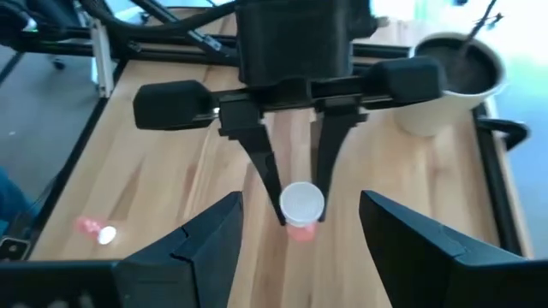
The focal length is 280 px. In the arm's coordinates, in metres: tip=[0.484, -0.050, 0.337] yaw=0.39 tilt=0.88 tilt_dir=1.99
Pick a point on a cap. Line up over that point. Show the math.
Cap: at (301, 204)
Spot straight below the gripper: (295, 282)
Error right in the picture ≈ 0.000 m
Error up in the picture ≈ 0.018 m
Picture right, in the arm's axes = (cos(yaw), sin(yaw)) = (cos(0.39), sin(0.39)) = (0.925, 0.380)
Picture up, in the arm's axes = (-sin(yaw), cos(yaw)) = (-0.380, 0.925)
Move = error right * picture right + error up * picture up = 0.000 * (0.925, 0.380) + 0.018 * (-0.380, 0.925) = (-0.007, 0.017) m
New position = tip + move = (0.484, -0.050) + (-0.007, 0.017) = (0.477, -0.033) m
Distance to move = sqrt((-0.007)^2 + 0.017^2) = 0.018 m
Already lined up (within 0.02 m)? 0.018 < 0.02, so yes
